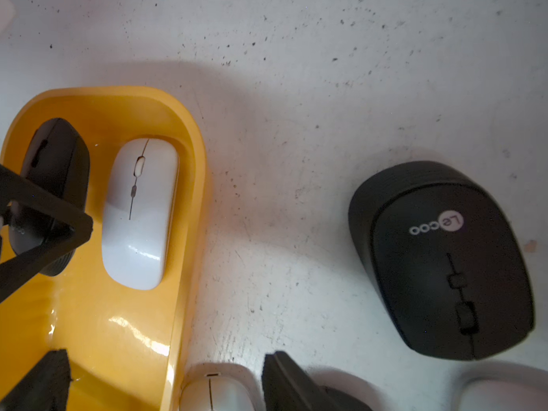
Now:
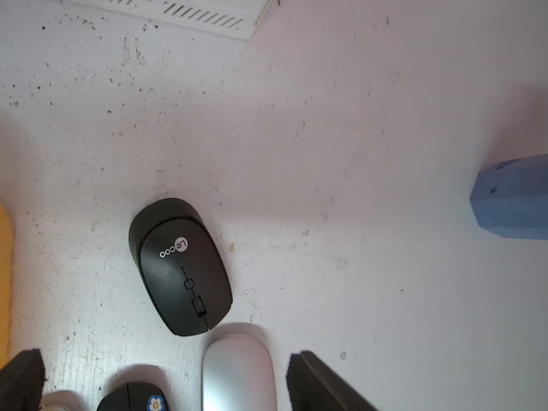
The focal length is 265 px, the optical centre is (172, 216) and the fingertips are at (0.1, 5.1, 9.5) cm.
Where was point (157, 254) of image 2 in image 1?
[406, 229]
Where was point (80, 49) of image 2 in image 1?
out of view
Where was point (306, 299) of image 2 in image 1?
out of view
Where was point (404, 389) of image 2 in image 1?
out of view
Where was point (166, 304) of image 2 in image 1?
[407, 302]
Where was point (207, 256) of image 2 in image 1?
[496, 246]
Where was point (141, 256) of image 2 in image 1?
[376, 228]
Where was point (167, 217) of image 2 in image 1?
[429, 182]
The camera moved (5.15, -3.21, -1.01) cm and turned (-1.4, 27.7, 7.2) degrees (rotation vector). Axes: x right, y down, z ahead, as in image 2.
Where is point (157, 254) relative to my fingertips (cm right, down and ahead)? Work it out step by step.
Same point in image 1: (406, 229)
Lens distortion: small
With the camera's turn undone = (406, 229) rotated by (1.4, -27.7, -7.2) degrees = (237, 204)
Shift in x = 237 − 157 = 80 px
Pixels from centre = 237 − 172 = 65 px
Depth = (focal length × move right − pixels from centre × move ahead) / shift = (265 × 5.15 − 65 × (-1.01)) / 80 = (1364.75 − (-65.65)) / 80 = 1430.4 / 80 = 17.9 cm
Right of the camera ≈ -1.0 cm
Down from the camera ≈ 2.4 cm
Offset = (right, down, depth) − fingertips = (-1.0, 2.4, 17.9) − (0.1, 5.1, 9.5) = (-1.1, -2.7, 8.4) cm
Between the fingers? no
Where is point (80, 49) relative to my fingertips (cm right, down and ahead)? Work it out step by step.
Same point in image 1: out of view, so can't triangulate
Depth by eye ≈ 20.9 cm
Right of the camera ≈ -7.2 cm
Down from the camera ≈ -12.3 cm
Offset = (right, down, depth) − fingertips = (-7.2, -12.3, 20.9) − (0.1, 5.1, 9.5) = (-7.3, -17.4, 11.4) cm
Between the fingers? no
